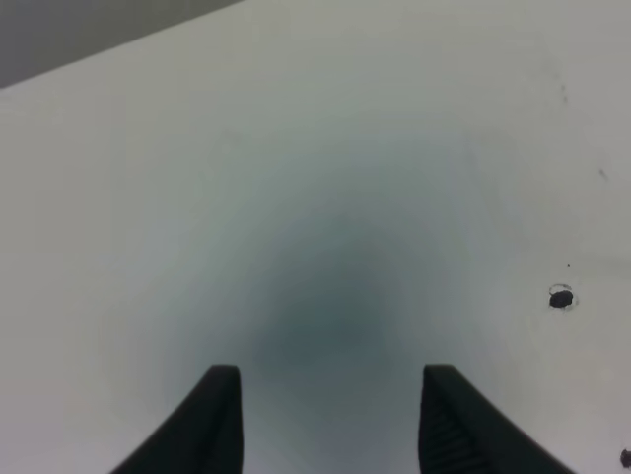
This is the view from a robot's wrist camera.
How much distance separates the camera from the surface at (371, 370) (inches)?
11.1
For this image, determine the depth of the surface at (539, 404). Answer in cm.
27.2
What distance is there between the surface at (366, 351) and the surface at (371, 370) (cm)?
0.9
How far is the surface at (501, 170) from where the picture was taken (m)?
0.301
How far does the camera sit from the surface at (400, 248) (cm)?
29.7
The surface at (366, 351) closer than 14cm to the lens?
nope
